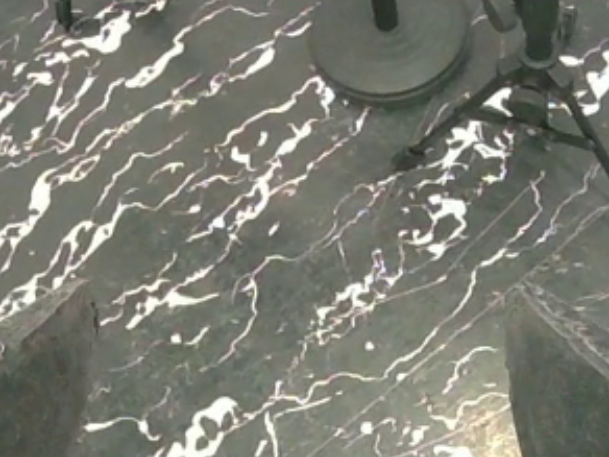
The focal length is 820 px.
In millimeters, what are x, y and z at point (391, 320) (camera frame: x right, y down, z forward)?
(54, 56, 509)

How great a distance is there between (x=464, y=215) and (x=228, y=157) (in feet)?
0.56

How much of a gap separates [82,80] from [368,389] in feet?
1.07

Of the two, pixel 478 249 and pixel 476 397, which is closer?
pixel 476 397

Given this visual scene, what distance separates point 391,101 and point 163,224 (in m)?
0.18

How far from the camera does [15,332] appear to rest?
0.12m

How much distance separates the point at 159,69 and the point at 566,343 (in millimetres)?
543

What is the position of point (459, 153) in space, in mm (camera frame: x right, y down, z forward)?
(103, -50, 539)

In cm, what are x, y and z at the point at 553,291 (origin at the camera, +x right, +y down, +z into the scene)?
(15.0, 3.7, 49.4)

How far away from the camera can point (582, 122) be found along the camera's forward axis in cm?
45.6

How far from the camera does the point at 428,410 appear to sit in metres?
0.48

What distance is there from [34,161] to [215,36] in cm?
16.6

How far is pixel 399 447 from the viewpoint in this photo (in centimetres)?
48.1

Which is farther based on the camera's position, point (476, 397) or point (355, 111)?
point (355, 111)

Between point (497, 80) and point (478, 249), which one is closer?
point (497, 80)

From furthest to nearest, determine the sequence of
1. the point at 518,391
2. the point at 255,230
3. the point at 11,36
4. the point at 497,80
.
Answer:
the point at 11,36, the point at 255,230, the point at 497,80, the point at 518,391

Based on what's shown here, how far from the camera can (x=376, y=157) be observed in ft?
1.81

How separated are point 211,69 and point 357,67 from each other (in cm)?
11.5

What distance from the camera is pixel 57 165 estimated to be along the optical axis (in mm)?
606

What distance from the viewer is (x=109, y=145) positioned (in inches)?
23.74

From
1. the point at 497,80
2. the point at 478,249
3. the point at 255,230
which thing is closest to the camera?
the point at 497,80

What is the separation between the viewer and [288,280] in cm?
53.3

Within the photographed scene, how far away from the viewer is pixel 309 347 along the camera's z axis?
1.687 ft
